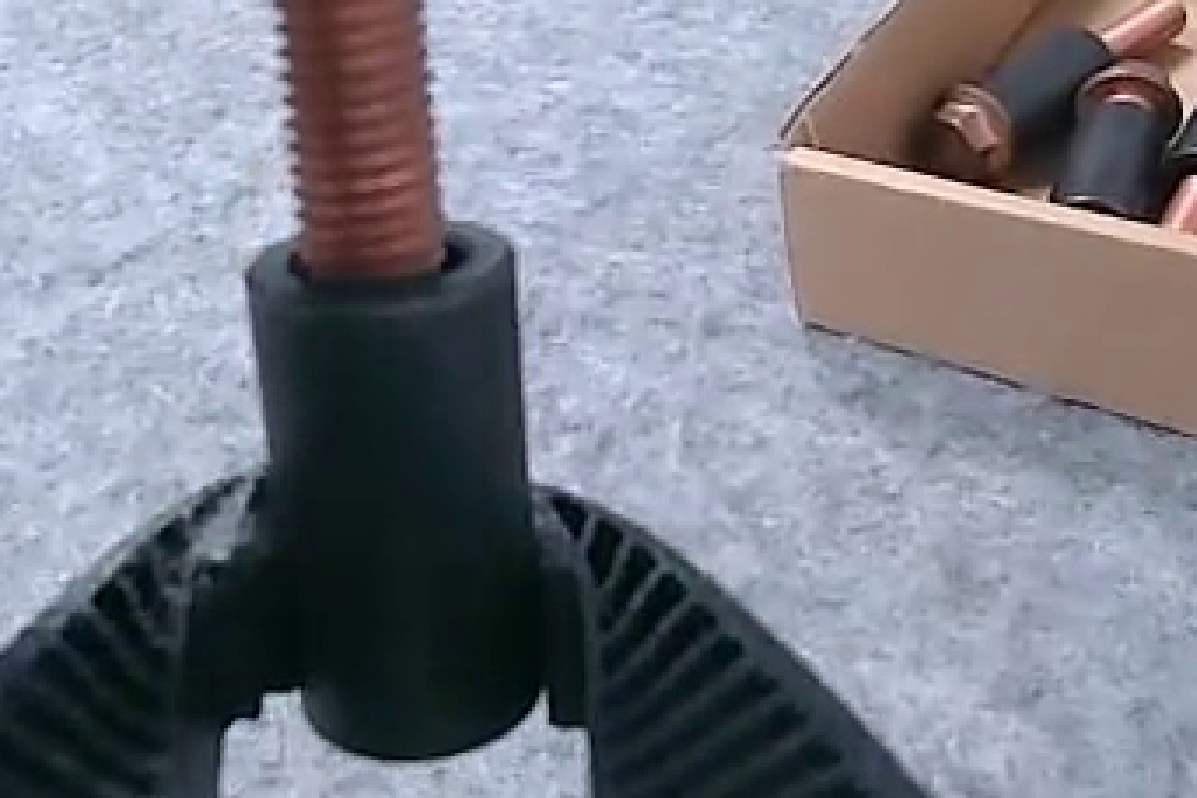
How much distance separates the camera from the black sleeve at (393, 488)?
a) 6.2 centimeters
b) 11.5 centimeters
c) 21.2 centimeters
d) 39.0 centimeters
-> b
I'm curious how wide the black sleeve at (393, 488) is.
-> 2.0 centimeters
